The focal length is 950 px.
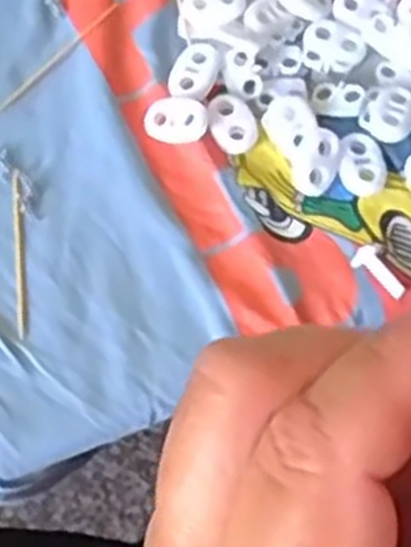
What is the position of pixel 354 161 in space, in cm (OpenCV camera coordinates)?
(4.9, -3.7, 31.8)

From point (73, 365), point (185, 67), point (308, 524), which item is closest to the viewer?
point (308, 524)

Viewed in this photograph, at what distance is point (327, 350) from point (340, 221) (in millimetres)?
160

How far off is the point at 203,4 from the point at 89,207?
0.09m

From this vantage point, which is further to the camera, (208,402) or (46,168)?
(46,168)

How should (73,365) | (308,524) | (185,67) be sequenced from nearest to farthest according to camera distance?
(308,524) → (73,365) → (185,67)

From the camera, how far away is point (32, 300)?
30.3 centimetres

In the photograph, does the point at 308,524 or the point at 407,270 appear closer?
the point at 308,524

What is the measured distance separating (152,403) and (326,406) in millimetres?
152

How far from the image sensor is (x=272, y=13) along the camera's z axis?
0.33m

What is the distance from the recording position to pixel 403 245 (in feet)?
1.03

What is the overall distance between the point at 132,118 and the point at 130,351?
83mm

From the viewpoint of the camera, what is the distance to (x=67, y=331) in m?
0.30

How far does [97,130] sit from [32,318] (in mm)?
70

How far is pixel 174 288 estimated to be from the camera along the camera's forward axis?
0.999 ft

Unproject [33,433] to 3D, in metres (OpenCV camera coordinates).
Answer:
(-0.052, 0.049, 0.289)

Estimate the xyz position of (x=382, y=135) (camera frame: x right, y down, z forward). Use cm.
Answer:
(5.9, -4.6, 32.0)

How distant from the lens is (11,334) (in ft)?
0.98

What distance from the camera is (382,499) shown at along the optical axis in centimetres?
14.2

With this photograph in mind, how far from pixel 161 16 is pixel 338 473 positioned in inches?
9.25

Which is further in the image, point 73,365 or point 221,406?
point 73,365

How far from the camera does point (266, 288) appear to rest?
303 millimetres

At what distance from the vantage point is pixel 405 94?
326mm
